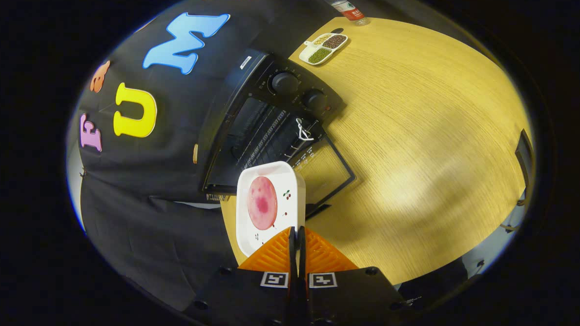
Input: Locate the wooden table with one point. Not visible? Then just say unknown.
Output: (424, 132)
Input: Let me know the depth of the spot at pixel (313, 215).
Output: 29.3 cm.
